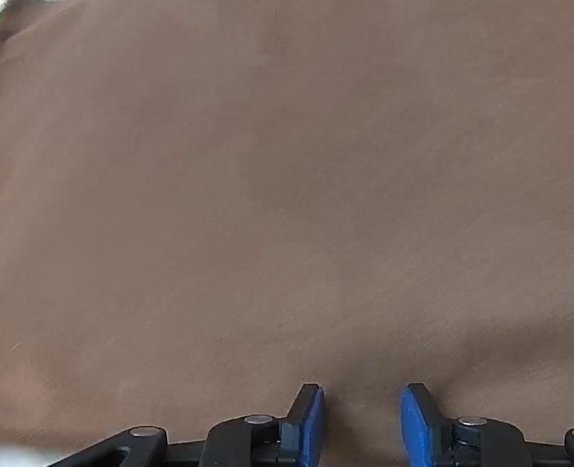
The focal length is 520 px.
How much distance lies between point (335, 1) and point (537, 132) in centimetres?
13.9

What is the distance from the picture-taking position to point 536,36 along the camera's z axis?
0.681ft

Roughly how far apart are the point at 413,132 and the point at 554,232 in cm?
6.9

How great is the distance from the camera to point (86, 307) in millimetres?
207

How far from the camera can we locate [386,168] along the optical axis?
195 mm

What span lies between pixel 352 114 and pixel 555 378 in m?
0.132

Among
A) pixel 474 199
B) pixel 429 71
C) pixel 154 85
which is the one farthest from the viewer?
pixel 154 85

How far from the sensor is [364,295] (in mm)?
171

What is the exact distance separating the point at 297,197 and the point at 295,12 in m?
0.127

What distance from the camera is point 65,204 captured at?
24.7cm

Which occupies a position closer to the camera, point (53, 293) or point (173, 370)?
point (173, 370)

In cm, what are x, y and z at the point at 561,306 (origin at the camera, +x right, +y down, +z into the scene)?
(8.5, 2.2, 14.7)

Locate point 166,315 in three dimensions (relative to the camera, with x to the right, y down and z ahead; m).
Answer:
(-0.046, 0.030, 0.191)

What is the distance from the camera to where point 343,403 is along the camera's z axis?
15.4 centimetres

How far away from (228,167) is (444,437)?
156mm

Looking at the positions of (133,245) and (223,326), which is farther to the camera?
(133,245)

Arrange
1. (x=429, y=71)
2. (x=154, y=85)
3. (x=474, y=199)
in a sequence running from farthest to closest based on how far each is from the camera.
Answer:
(x=154, y=85) > (x=429, y=71) > (x=474, y=199)

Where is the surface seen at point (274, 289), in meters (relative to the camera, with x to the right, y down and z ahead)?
(-0.004, 0.019, 0.182)

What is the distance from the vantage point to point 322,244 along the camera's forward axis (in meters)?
0.186

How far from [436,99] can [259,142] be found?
0.251ft

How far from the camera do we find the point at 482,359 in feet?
0.483

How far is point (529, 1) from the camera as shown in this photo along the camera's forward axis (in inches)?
8.69

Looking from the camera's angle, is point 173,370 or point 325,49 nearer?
point 173,370
